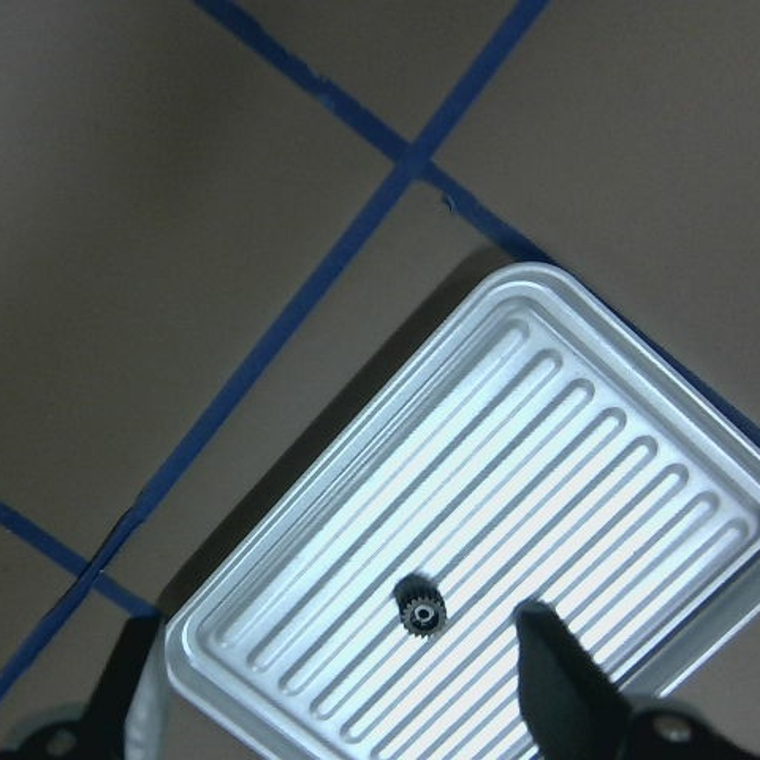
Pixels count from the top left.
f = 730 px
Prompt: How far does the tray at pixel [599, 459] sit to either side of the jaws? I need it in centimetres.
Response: right by 12.7 cm

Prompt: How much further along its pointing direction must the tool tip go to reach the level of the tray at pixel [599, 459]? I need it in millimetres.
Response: 167 mm

